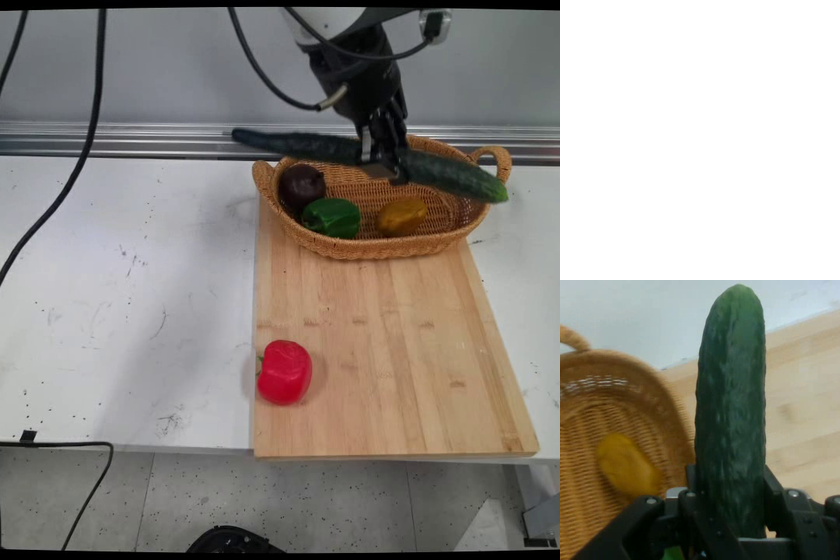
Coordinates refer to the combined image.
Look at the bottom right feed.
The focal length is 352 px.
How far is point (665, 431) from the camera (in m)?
0.435
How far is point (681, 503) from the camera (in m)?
0.130
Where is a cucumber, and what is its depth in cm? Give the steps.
Location: (731, 408)
Opposite edges: (696, 411), (764, 411)
Apparent span = 764 − 696 = 68 px
Real span ≈ 3.0 cm
Distance = focal length × real span / apparent span = 352 × 3.0 / 68 = 15.5 cm
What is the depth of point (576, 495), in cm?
43.5
